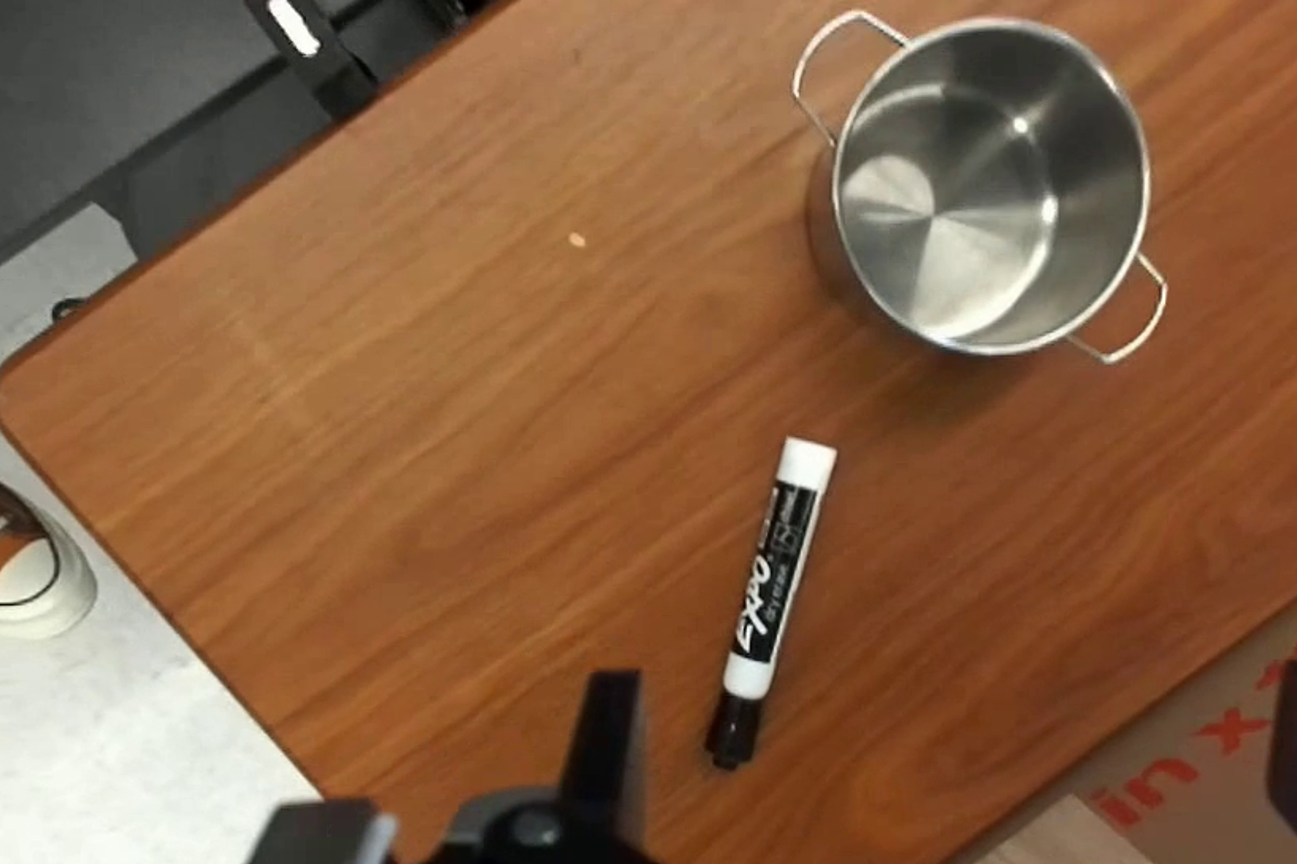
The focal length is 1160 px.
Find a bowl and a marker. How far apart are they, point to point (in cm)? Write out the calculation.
Bowl: pixel (983, 192), depth ~ 39.3 cm
Marker: pixel (774, 573), depth ~ 40.1 cm
Offset across the image ~ 14.7 cm
Depth offset = 40.1 - 39.3 = 0.8 cm
Total distance = sqrt(offset across the image**2 + depth offset**2) = sqrt(14.7**2 + 0.8**2) = 14.7 cm
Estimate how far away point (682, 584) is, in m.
0.410
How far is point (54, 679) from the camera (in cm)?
111.1
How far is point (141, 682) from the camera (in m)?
1.120
